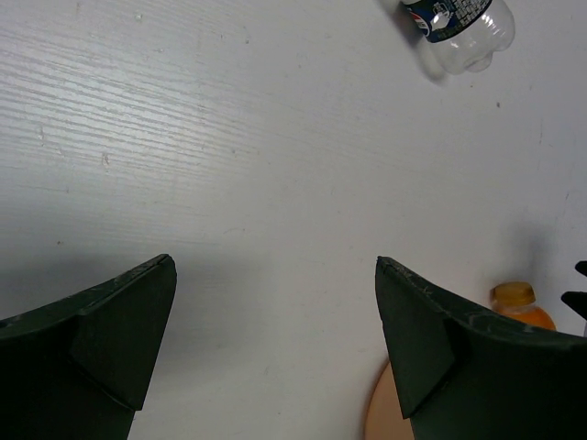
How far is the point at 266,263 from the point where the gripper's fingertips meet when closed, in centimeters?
11.9

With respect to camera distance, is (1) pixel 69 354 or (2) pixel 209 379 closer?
(1) pixel 69 354

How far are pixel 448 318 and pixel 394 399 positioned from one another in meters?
0.32

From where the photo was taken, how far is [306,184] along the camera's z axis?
27.8 cm

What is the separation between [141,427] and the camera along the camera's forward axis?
23.2 centimetres

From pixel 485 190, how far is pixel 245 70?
0.32 metres

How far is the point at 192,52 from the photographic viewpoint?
22.0cm

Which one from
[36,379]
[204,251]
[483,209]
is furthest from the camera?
[483,209]

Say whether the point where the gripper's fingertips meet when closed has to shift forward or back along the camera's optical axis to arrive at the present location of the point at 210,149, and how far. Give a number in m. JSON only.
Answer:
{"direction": "forward", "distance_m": 0.085}

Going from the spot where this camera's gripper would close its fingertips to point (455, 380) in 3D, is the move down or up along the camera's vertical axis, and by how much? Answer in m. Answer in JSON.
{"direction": "down", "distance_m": 0.017}

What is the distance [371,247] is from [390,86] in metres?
0.14

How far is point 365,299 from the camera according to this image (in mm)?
327

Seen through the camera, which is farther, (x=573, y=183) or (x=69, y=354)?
(x=573, y=183)

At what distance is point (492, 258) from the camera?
1.435 feet

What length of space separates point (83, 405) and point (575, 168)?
66.6 centimetres

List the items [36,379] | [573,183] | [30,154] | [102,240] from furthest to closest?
1. [573,183]
2. [102,240]
3. [30,154]
4. [36,379]

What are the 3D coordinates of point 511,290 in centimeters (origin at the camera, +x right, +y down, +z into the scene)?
(27.7, 8.2, 43.9)

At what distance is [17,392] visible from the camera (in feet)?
0.21

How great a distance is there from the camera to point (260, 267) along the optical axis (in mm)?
265

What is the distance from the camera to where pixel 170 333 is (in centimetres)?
23.5

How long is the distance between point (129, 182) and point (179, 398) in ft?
0.48

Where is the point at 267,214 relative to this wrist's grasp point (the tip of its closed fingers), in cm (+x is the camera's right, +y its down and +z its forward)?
(-0.9, -2.4, 11.3)

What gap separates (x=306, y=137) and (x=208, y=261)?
11.7 cm

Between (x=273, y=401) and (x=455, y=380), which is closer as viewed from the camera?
(x=455, y=380)

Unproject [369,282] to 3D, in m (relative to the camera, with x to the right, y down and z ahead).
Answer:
(0.075, 0.054, 0.328)

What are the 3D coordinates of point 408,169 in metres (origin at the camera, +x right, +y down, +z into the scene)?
(0.114, -0.051, 0.336)

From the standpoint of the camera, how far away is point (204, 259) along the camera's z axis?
0.24 metres
